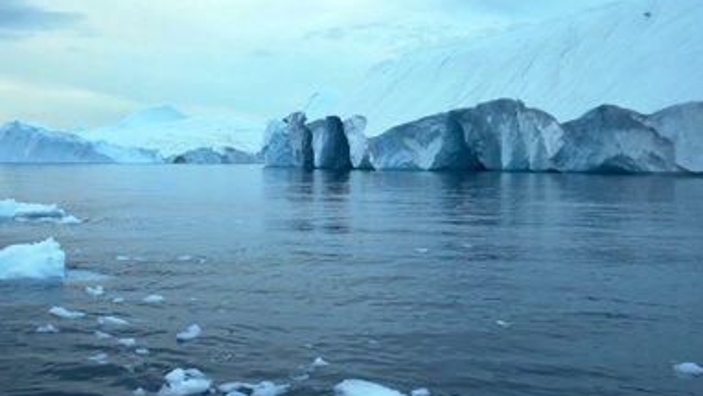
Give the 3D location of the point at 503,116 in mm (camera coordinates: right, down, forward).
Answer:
(8840, -4766, 47882)

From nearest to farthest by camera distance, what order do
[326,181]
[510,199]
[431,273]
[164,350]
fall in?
1. [164,350]
2. [431,273]
3. [510,199]
4. [326,181]

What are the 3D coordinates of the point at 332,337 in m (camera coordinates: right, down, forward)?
(-0.19, 1.36, 7.76)

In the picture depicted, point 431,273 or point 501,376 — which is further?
point 431,273

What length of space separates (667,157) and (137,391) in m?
41.5

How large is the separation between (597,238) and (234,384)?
467 inches

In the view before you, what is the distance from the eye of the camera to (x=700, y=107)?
1555 inches

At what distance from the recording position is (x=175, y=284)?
35.1 ft

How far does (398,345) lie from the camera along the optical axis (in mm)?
7554

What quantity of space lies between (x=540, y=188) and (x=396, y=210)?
12871 millimetres

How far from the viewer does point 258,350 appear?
7.19m

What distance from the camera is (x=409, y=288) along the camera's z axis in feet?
35.0

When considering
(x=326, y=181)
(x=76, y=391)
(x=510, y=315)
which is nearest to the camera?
(x=76, y=391)

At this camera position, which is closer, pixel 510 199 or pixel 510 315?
pixel 510 315

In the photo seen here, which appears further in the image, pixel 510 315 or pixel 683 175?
pixel 683 175

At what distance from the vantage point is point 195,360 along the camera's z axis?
6804mm

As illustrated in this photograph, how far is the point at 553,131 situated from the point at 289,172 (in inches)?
962

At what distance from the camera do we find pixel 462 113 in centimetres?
4918

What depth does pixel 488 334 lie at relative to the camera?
8078 millimetres

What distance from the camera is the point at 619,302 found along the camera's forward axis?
982cm

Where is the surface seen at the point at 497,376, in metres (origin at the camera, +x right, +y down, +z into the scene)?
(1.17, 1.44, 6.59)

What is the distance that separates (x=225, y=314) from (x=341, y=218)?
12.5 m

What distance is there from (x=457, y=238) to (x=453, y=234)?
694 millimetres
